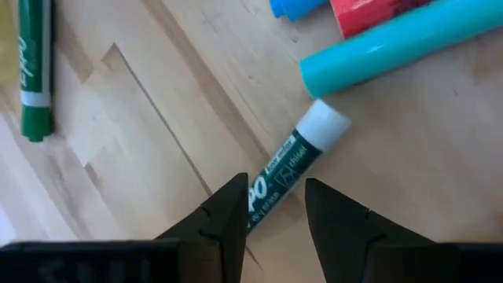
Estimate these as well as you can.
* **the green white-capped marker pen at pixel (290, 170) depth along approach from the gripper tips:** 11mm
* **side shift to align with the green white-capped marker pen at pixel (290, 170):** right 7mm
